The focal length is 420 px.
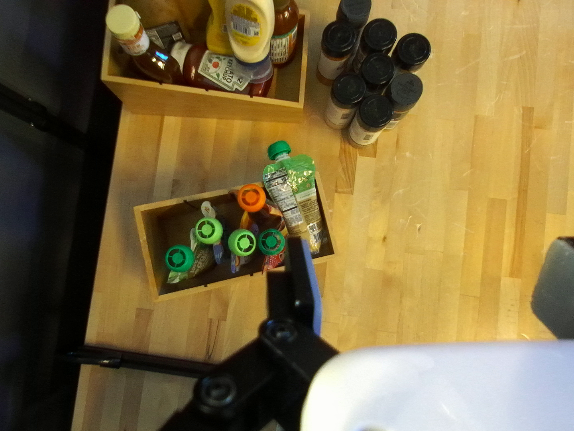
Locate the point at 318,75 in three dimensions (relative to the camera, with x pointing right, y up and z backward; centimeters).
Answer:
(4.8, 21.8, -66.6)

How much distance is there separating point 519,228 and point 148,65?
575 millimetres

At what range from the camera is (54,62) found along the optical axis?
734mm

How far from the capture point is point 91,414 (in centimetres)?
60.3

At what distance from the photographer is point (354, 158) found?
660 mm

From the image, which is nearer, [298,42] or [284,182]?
[284,182]

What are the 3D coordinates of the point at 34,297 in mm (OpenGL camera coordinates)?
(-474, -153, -747)

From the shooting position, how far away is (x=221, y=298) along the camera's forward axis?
2.063 ft

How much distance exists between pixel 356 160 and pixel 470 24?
27.9 cm

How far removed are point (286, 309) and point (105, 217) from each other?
0.599m

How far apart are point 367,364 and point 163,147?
62.9 cm

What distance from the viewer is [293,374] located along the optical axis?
0.310ft

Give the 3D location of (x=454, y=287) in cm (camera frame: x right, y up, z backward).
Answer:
(24.5, -10.7, -63.8)

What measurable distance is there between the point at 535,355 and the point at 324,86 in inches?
24.97

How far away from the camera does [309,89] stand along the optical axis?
0.672m

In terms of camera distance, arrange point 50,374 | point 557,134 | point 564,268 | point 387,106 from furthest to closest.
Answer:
point 50,374
point 557,134
point 387,106
point 564,268

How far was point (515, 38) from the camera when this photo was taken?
687mm

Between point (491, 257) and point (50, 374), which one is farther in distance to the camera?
point (50, 374)

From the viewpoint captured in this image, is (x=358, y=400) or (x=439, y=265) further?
(x=439, y=265)

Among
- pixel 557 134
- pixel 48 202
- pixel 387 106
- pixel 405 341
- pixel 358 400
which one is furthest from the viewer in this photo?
pixel 48 202

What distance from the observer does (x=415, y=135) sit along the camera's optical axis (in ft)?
2.186

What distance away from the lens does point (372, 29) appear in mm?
571

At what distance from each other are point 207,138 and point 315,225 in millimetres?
221
